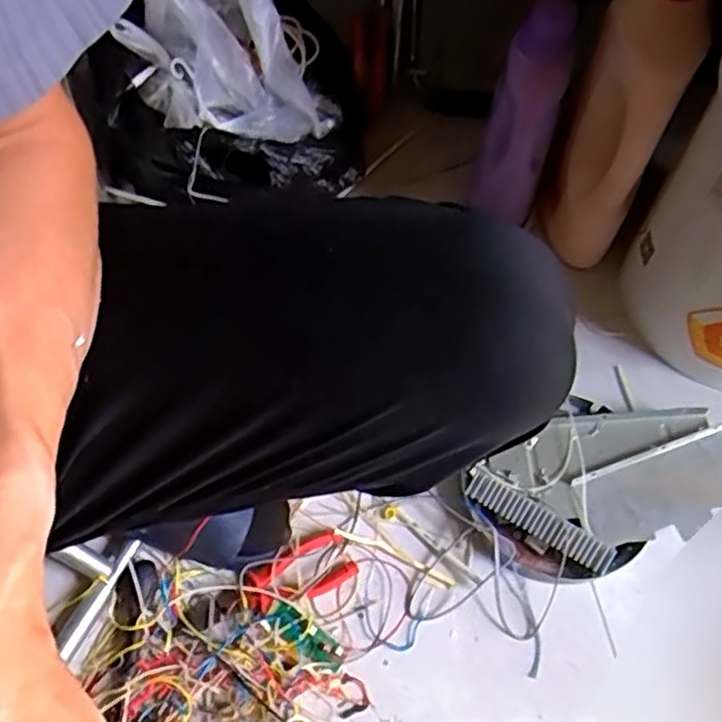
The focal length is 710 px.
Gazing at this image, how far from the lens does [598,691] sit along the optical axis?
2.194 feet

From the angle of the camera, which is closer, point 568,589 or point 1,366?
point 1,366

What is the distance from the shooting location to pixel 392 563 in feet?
2.352

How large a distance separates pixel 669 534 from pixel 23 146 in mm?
667

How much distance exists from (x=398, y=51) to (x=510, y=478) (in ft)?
1.883

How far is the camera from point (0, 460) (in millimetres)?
273

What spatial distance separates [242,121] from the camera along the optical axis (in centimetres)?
76.8

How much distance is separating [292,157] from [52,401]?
550mm

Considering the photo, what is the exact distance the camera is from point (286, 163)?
773mm

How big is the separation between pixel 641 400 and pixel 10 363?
73.6 centimetres

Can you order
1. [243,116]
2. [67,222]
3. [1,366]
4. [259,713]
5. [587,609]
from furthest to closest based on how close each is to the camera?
1. [243,116]
2. [587,609]
3. [259,713]
4. [67,222]
5. [1,366]

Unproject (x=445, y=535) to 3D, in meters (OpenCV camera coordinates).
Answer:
(0.087, 0.179, 0.723)

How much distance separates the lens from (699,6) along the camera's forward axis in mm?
680

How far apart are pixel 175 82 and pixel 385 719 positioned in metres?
0.707

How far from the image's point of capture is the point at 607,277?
89.6cm

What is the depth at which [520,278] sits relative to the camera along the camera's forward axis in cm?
32.4

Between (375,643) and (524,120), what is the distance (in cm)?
58.1

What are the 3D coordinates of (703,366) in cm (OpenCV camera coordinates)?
(38.9, 0.6, 80.3)

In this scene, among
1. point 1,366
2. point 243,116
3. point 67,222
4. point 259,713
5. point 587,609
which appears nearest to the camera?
point 1,366

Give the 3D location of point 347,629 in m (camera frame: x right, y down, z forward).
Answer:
(-0.013, 0.259, 0.682)

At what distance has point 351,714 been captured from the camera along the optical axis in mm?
648

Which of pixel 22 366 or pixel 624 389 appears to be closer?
pixel 22 366

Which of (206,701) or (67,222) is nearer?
(67,222)
